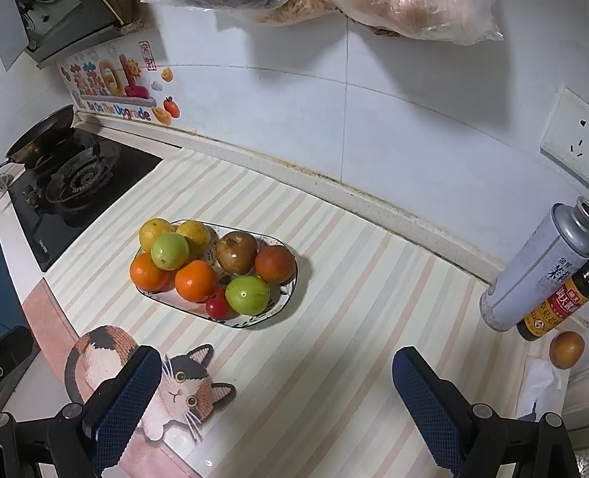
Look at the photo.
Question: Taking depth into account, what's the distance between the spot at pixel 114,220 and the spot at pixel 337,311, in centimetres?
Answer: ~48.6 cm

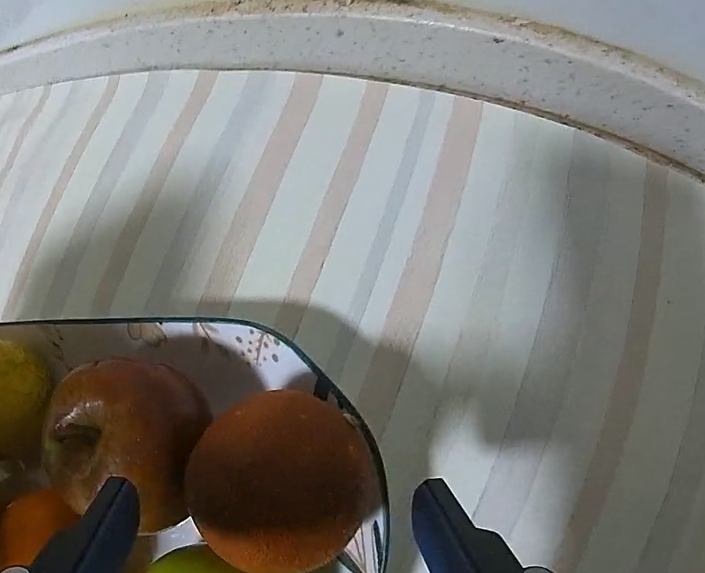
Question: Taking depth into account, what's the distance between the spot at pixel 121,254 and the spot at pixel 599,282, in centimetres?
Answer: ~22.2 cm

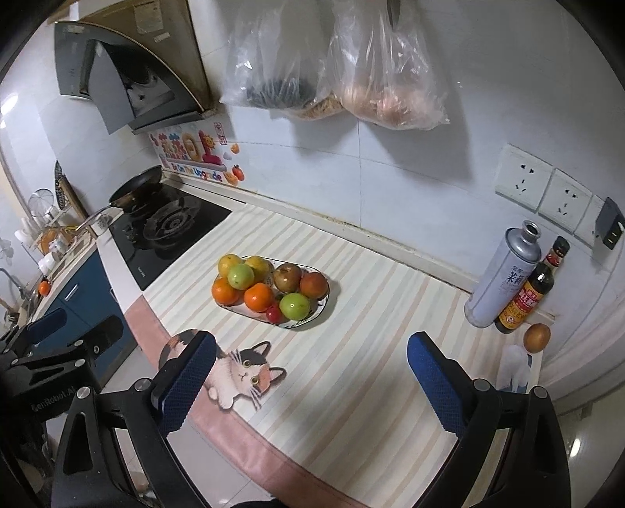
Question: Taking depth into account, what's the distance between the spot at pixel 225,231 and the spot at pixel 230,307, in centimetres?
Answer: ~30.3 cm

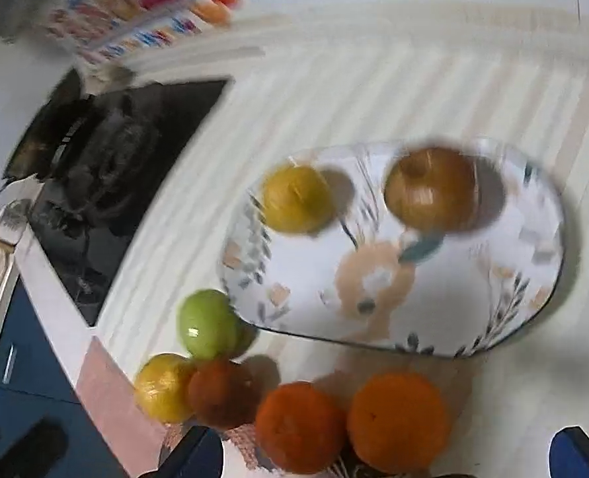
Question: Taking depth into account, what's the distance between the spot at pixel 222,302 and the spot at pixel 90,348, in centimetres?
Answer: ~29.2 cm

